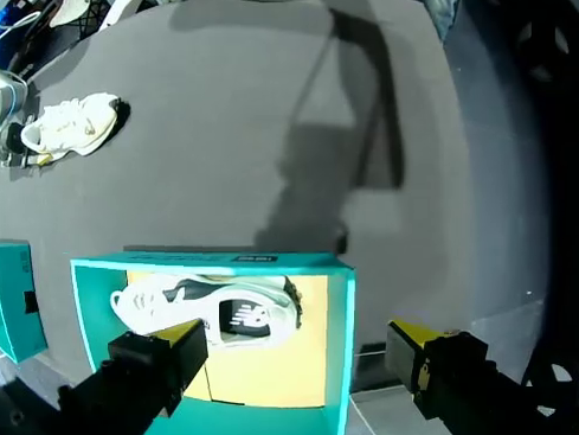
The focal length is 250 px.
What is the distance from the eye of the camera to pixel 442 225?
38.0 centimetres

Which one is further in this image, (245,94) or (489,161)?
(489,161)

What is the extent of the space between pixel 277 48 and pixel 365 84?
178 mm

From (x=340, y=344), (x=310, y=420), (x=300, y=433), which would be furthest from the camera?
(x=310, y=420)

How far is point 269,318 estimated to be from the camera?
11.37 inches

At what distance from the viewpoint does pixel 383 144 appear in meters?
0.387

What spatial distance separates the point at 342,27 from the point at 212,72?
273 mm

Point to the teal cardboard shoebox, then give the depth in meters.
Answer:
(223, 263), 0.266 meters

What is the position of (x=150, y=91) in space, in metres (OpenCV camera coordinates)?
(-0.278, -0.252, 0.398)

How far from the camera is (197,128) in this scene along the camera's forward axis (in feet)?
1.287

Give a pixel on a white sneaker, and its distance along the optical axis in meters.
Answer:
(211,312), 0.273 meters

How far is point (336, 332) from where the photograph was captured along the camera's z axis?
0.958 ft

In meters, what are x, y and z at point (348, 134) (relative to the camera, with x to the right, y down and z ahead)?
(0.095, -0.137, 0.388)

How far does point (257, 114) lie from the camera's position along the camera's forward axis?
1.283ft

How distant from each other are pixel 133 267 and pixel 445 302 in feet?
1.614

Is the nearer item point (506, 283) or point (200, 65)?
point (200, 65)

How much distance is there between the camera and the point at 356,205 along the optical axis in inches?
15.06

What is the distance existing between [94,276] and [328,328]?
380 mm

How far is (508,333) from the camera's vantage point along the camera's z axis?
3.478 ft
